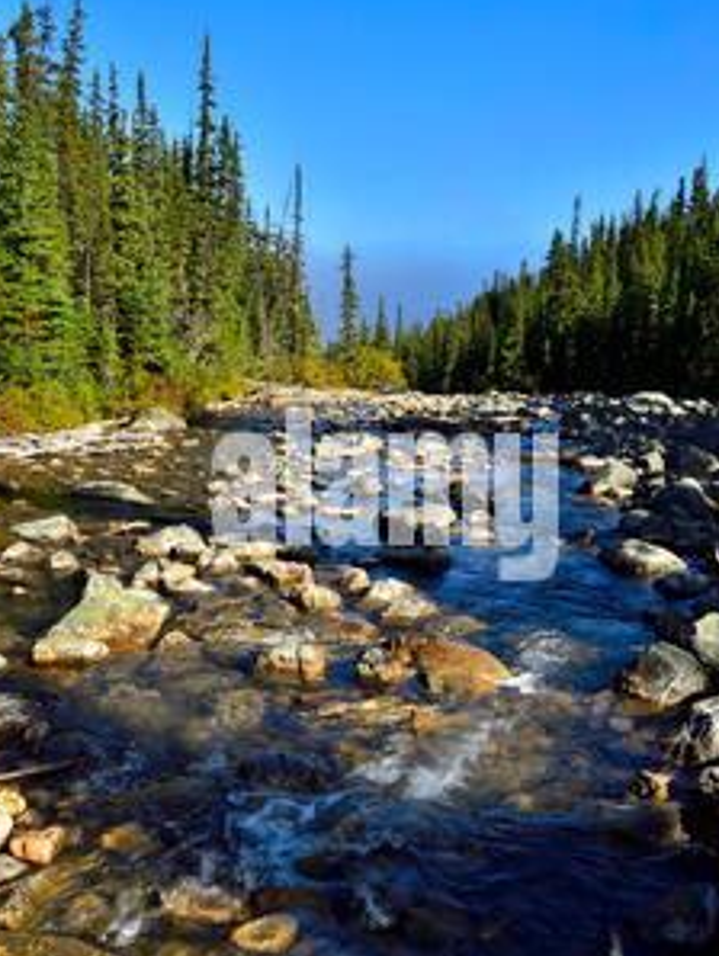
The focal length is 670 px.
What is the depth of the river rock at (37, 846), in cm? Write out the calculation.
Edge pixels: (9, 846), (64, 846)
Actual size ≈ 33.0 cm
Apparent size = 64 - 9 = 55 px
Depth = focal length × actual size / apparent size = 670 × 33.0 / 55 = 402.0 cm
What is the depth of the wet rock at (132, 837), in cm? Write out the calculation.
Edge pixels: (100, 845), (156, 839)
Actual size ≈ 35.6 cm
Apparent size = √((156 - 100)² + (845 - 839)²) = 56 px
Depth = focal length × actual size / apparent size = 670 × 35.6 / 56 = 425.9 cm
